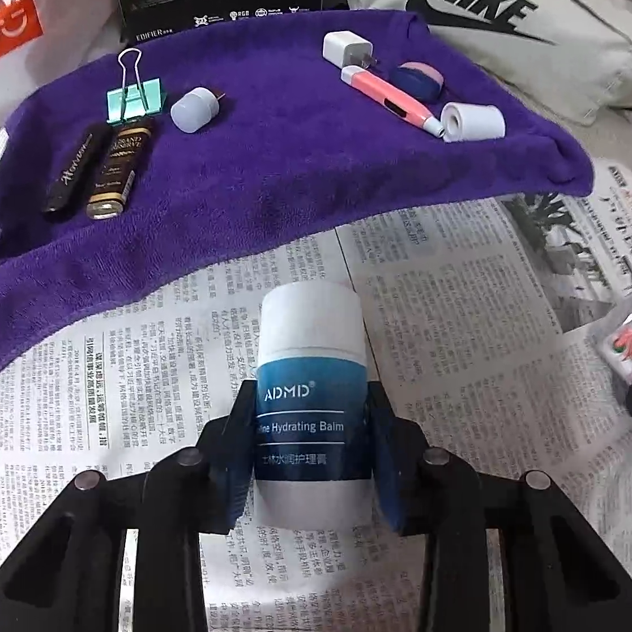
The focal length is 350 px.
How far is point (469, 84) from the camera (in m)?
0.191
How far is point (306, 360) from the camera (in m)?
0.096
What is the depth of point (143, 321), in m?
0.136
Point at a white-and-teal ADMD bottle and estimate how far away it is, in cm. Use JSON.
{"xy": [311, 462], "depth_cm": 8.5}
